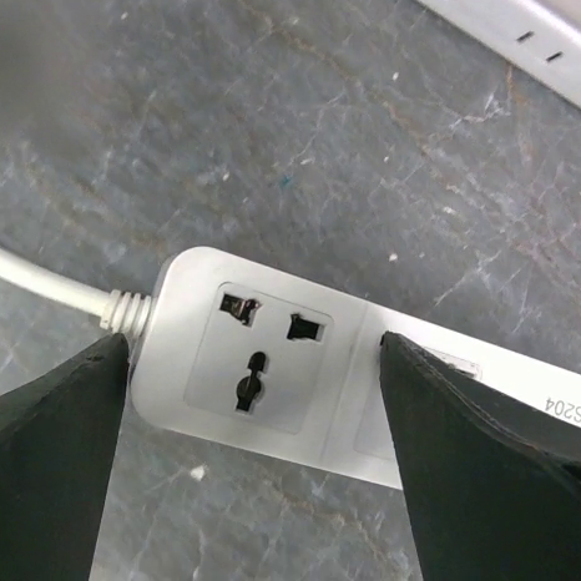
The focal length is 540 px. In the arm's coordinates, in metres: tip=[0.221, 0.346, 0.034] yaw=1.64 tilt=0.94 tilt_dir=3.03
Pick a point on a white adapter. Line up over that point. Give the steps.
White adapter: at (254, 368)
Where the gripper would land: (253, 345)
Offset right in the picture ≈ -0.001 m
Offset up in the picture ≈ -0.006 m
Picture right, in the arm's axes = (cos(yaw), sin(yaw)) = (cos(1.64), sin(1.64)) = (-0.069, 0.998)
Picture up, in the arm's axes = (-sin(yaw), cos(yaw)) = (-0.998, -0.069)
Move = offset right * picture right + offset up * picture up = -0.001 * (-0.069, 0.998) + (-0.006) * (-0.998, -0.069) = (0.006, -0.001) m
New position = tip + move = (0.221, 0.346) + (0.006, -0.001) = (0.227, 0.345) m
Length of the move = sqrt(0.006^2 + (-0.001)^2) = 0.006 m
Lined up to begin with (within 0.02 m)? 0.006 < 0.02, so yes
